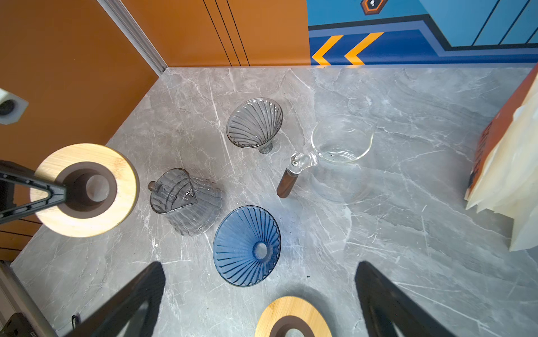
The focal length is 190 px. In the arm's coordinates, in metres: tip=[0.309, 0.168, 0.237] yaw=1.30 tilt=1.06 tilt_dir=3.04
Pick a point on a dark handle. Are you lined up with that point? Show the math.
Dark handle: pixel (288, 179)
Spot straight below the gripper: (305, 284)
Offset right in the image ≈ -0.001 m
Offset up in the image ≈ 0.122 m
Image right, in the arm's axes = (cos(yaw), sin(yaw)) = (cos(1.30), sin(1.30)) = (0.267, 0.964)
Image up, in the arm's axes = (-sin(yaw), cos(yaw)) = (-0.964, 0.267)
Move = offset right × image right + offset up × image up = -0.001 × (0.267, 0.964) + 0.122 × (-0.964, 0.267) = (-0.118, 0.032) m
New position = tip + move = (0.309, 0.168) + (-0.118, 0.032) = (0.191, 0.200) m
Distance to move = √((-0.118)² + 0.032²) = 0.122 m
Lined up (within 0.02 m)? 0.122 ≥ 0.02, so no
